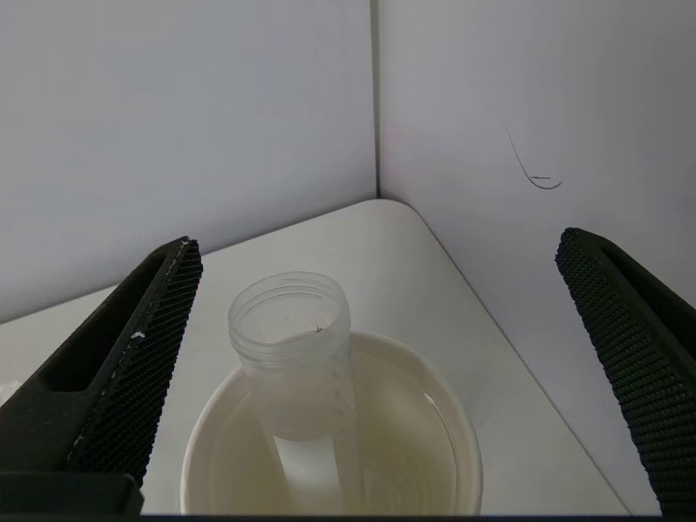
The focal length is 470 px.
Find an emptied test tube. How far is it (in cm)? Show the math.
Location: (315, 419)
Edges: (252, 398), (353, 390)
Apparent size = √((353 − 252)² + (398 − 390)²) = 101 px
Physical size ≈ 3.0 cm
Distance from the camera = focal length × physical size / apparent size = 470 × 3.0 / 101 = 14.0 cm
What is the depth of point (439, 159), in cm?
23.6
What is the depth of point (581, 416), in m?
0.195
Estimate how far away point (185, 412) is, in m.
0.228
